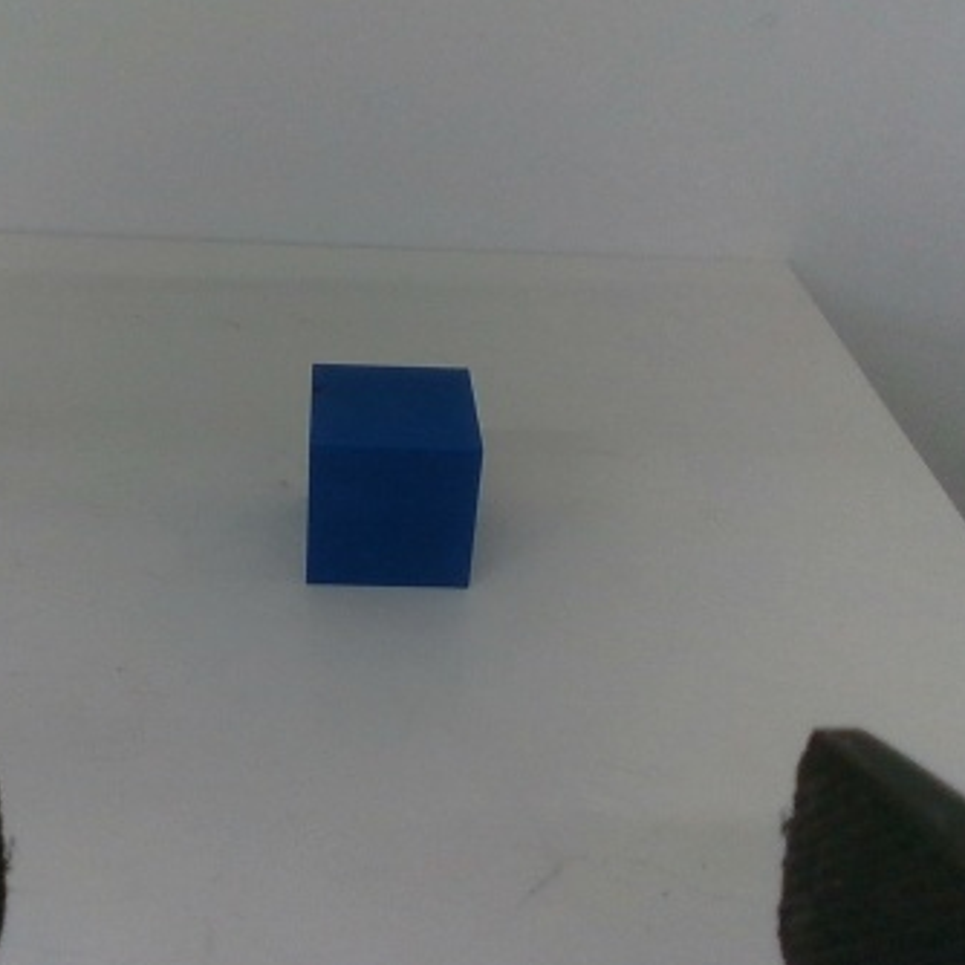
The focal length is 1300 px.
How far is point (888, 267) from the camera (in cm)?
63.9
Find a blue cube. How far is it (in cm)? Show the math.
Pixel: (394, 478)
Edge pixels: (392, 583), (399, 367)
Size in pixels = √((399 - 392)² + (583 - 367)²) = 216 px
Actual size ≈ 6.8 cm
Distance from the camera = focal length · actual size / size in pixels = 1300 · 6.8 / 216 = 40.9 cm
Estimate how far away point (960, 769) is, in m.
0.340
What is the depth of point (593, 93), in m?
0.603
